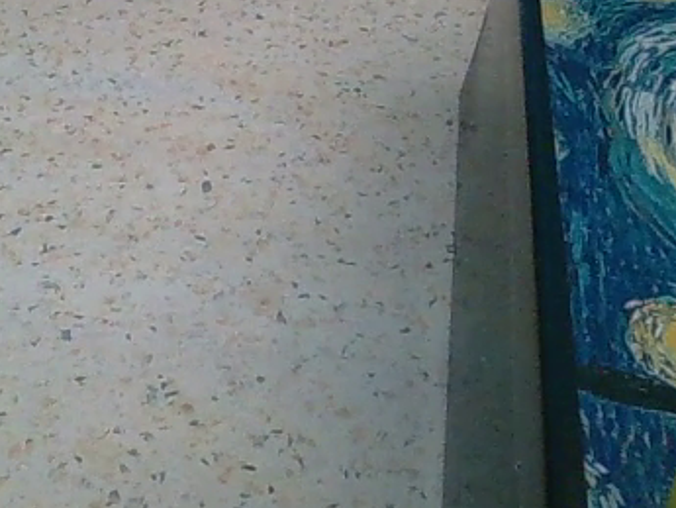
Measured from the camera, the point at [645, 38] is eighteen centimetres away.
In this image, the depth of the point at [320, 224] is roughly twenty-five centimetres.
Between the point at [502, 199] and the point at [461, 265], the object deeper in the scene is the point at [461, 265].
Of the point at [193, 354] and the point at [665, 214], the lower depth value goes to the point at [665, 214].
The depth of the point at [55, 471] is eighteen centimetres.
